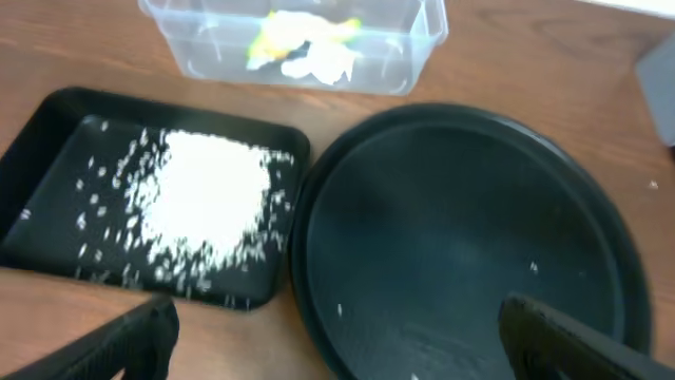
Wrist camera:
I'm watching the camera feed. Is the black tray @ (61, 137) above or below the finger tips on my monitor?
above
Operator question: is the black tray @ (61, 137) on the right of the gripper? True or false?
false
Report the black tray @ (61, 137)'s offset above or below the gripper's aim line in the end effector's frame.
down 3.5 cm
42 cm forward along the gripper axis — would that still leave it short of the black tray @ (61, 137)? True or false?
false
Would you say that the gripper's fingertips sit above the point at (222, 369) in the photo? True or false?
true
